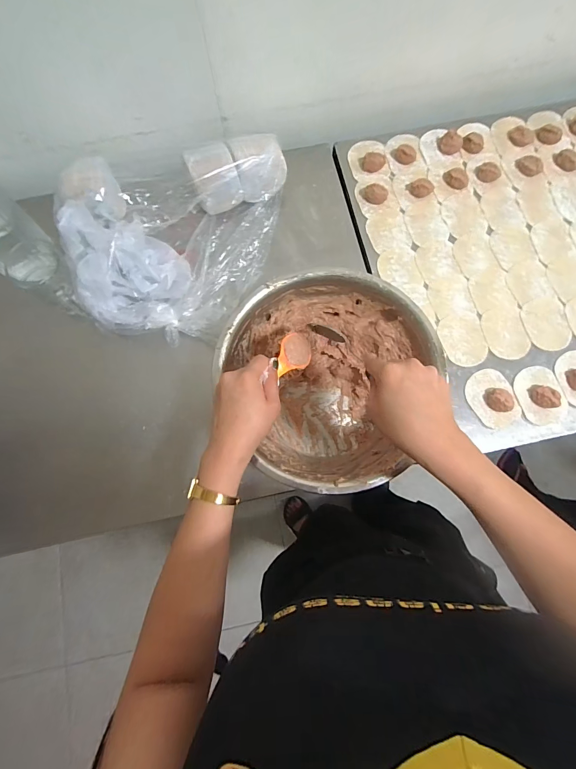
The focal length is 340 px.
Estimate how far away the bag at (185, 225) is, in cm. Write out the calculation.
Endpoints: (54, 213), (279, 213)
Real size: about 36.5 cm
Size in pixels = 279 - 54 = 225 px
Depth = focal length * real size / size in pixels = 340 * 36.5 / 225 = 55.2 cm
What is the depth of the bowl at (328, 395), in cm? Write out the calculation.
Endpoints: (212, 374), (446, 374)
Real size: about 33.5 cm
Size in pixels = 446 - 212 = 234 px
Depth = focal length * real size / size in pixels = 340 * 33.5 / 234 = 48.7 cm
